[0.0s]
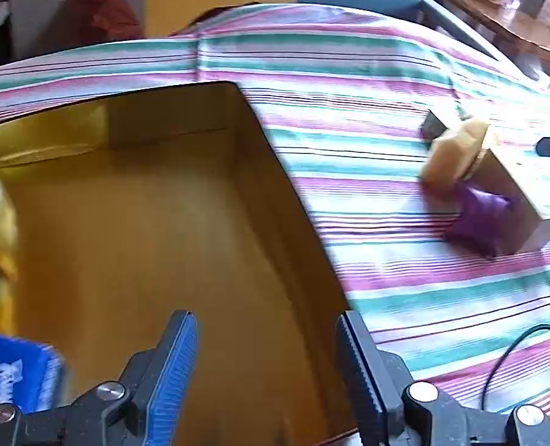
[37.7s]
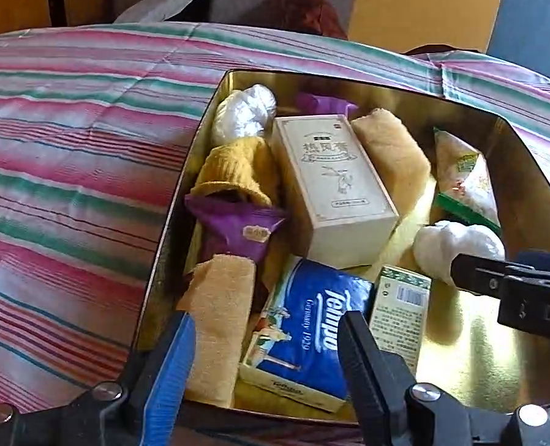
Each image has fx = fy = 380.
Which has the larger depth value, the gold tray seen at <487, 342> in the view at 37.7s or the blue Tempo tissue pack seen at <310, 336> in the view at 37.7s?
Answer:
The gold tray, I'd say.
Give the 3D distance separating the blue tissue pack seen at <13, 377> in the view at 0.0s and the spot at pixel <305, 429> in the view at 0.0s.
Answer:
Roughly 162 millimeters in a straight line.
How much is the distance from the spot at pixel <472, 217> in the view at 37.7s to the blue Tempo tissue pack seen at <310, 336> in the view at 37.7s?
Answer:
Approximately 167 millimeters.
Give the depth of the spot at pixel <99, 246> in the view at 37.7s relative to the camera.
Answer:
Approximately 231 millimeters.
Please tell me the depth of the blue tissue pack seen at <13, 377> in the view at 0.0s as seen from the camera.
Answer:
Estimated at 151 millimeters.
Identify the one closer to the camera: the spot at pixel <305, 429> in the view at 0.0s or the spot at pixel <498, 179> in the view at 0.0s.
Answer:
The spot at pixel <305, 429> in the view at 0.0s sits closer.
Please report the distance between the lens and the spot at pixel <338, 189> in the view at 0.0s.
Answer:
Maybe 310 millimeters.
